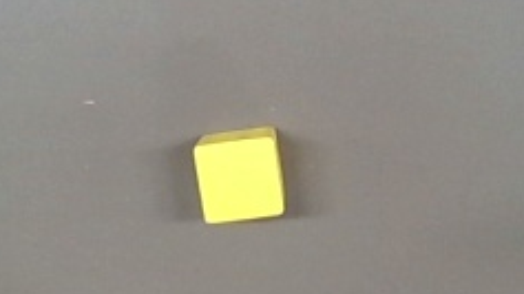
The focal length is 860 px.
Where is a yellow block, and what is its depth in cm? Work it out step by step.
Pixel: (239, 162)
Endpoints: (233, 130), (245, 220)
Apparent size = √((245 - 233)² + (220 - 130)²) = 91 px
Physical size ≈ 5.7 cm
Depth = focal length · physical size / apparent size = 860 · 5.7 / 91 = 53.9 cm
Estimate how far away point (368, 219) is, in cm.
57.8
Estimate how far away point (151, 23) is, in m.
0.558
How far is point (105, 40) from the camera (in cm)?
56.3
